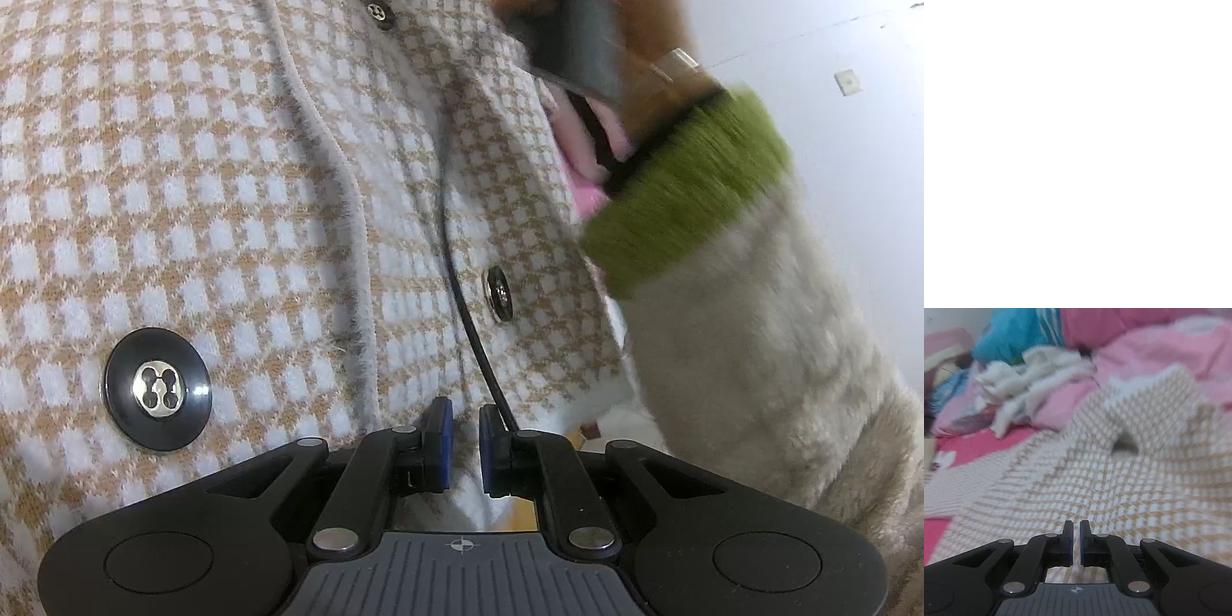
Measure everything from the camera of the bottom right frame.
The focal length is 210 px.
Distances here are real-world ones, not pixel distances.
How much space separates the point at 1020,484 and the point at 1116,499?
153mm

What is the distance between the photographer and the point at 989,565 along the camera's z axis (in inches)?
2.49

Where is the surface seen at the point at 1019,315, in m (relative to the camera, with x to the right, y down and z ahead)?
(-0.168, -0.425, 0.490)

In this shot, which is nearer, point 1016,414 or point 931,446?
point 1016,414

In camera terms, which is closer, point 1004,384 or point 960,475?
point 960,475

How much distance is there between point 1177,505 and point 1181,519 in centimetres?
1.8

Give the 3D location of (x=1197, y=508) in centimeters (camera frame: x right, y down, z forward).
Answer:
(12.2, 4.5, 18.8)

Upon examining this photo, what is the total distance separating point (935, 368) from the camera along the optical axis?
88.0 centimetres

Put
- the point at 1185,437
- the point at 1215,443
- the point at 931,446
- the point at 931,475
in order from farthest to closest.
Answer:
the point at 931,446, the point at 931,475, the point at 1185,437, the point at 1215,443

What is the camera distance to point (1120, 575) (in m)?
0.062

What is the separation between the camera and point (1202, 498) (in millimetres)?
193

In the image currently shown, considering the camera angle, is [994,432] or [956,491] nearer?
[956,491]

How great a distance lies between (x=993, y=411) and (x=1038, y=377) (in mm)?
169

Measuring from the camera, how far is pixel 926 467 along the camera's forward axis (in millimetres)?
508

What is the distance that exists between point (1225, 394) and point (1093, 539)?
11.02 inches

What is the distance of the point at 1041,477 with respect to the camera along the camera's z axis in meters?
0.301

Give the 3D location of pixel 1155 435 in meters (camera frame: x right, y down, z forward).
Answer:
(0.101, -0.035, 0.266)

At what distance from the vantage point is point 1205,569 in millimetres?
59

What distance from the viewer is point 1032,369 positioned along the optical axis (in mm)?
482

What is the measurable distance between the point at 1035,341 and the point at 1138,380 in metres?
0.366

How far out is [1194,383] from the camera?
0.252 m

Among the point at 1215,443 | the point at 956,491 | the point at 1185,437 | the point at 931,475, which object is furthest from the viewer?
the point at 931,475

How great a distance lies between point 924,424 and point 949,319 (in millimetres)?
950
